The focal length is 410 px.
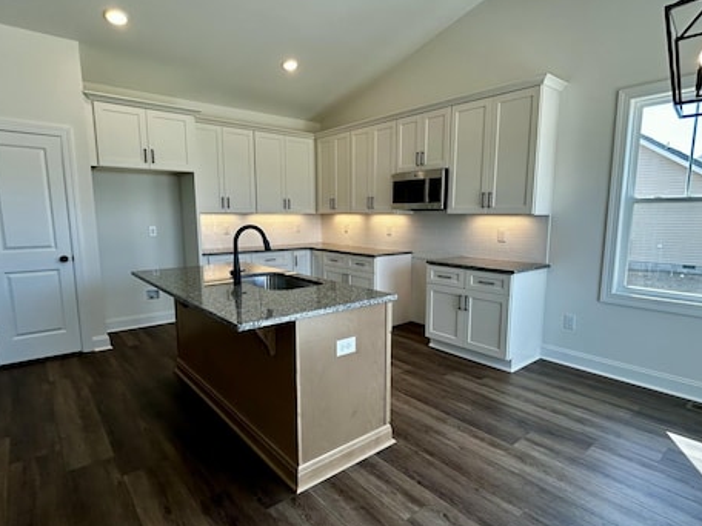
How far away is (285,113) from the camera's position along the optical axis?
5673mm

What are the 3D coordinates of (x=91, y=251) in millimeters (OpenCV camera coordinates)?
(-2474, -103, 4010)

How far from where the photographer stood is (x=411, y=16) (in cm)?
405

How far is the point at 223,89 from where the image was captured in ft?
15.8

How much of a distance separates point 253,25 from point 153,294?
3125mm

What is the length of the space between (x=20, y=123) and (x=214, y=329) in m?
2.60

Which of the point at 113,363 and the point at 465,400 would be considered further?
the point at 113,363

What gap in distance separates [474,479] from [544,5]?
3792 millimetres

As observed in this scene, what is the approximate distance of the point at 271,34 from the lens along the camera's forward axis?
156 inches

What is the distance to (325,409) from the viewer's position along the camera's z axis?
2114 millimetres

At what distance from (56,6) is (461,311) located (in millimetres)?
4119

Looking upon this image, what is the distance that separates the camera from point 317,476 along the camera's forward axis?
2097mm

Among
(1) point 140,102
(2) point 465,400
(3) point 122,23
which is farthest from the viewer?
(1) point 140,102

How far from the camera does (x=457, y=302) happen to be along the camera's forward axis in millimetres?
3781

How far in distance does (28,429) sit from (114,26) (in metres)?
3.20

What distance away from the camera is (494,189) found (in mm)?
3705

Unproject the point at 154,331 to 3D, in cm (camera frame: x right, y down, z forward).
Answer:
(-223, 79, 474)

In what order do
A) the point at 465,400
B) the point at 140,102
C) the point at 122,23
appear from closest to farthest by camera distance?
the point at 465,400, the point at 122,23, the point at 140,102

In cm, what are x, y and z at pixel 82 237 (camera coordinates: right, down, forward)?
(-252, -23, 395)

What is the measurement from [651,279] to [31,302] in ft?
17.5

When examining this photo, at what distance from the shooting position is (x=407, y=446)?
7.83ft

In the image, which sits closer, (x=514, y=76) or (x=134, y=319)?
(x=514, y=76)

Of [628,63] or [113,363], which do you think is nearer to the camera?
[628,63]
